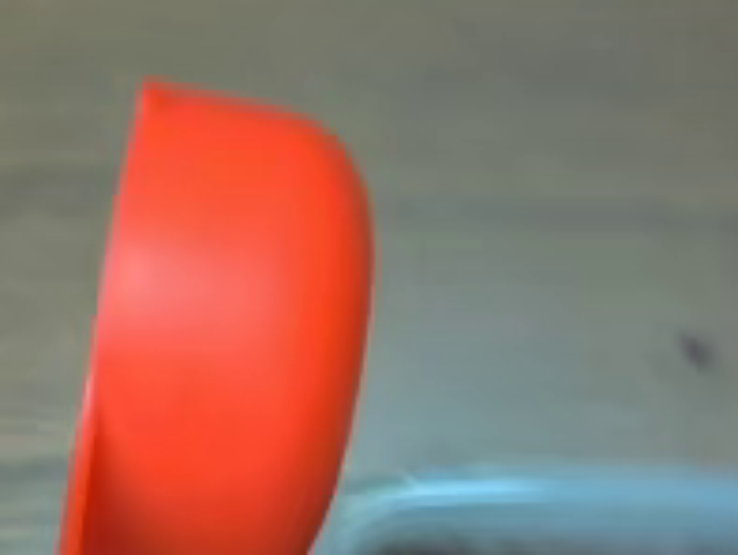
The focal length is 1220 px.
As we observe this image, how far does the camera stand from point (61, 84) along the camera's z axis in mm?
425

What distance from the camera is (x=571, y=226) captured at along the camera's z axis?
399 millimetres

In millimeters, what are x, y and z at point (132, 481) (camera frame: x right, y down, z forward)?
(-24, 21, 124)

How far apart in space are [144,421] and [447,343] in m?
0.27

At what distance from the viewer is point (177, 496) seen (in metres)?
0.12

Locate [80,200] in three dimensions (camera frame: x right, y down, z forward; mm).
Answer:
(-97, -26, 406)

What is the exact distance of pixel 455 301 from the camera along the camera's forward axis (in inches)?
15.32

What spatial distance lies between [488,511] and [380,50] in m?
0.19

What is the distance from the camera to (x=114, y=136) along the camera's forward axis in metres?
0.41

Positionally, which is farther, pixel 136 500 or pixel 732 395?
pixel 732 395

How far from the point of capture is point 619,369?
0.38 meters

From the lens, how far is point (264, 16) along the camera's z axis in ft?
1.42

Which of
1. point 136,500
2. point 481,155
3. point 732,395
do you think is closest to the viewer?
point 136,500

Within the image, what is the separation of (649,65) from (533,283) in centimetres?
8.4

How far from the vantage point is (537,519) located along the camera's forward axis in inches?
11.56

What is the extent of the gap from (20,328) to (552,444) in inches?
6.64

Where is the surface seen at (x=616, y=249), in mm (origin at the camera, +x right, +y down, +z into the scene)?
(71, -7, 396)

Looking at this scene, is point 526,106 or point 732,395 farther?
point 526,106

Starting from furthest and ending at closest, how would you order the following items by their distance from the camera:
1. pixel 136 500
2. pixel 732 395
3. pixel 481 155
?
pixel 481 155
pixel 732 395
pixel 136 500

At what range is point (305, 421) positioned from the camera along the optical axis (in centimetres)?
12.8

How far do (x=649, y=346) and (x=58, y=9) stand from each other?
0.23 metres

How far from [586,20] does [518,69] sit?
2.8cm
